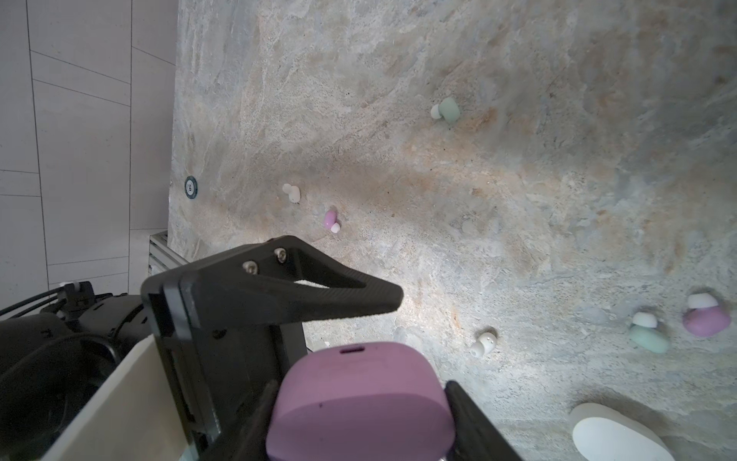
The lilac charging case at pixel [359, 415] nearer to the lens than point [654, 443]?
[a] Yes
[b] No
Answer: [a] Yes
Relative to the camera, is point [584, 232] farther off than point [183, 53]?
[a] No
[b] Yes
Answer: [a] No
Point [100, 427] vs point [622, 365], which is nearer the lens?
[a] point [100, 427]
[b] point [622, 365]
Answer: [a] point [100, 427]
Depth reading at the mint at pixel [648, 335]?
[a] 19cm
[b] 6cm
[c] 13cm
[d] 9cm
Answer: [a] 19cm
